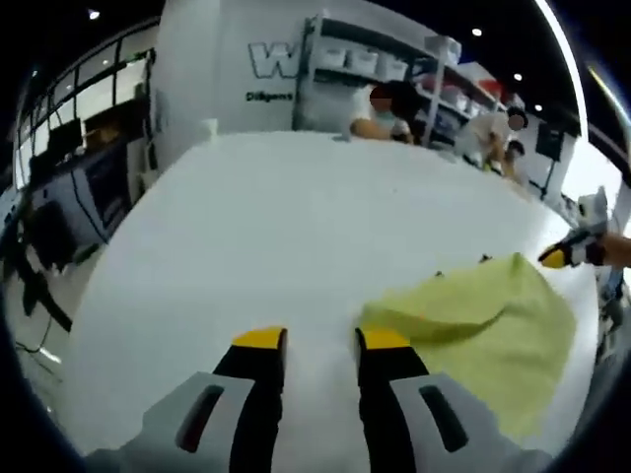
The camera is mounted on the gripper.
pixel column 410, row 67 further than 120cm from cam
yes
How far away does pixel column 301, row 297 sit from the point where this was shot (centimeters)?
17.4
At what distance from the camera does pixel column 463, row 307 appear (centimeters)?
16.8
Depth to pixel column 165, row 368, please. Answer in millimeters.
98
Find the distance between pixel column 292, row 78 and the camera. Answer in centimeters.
191.0
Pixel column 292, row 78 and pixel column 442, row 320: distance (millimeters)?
2628
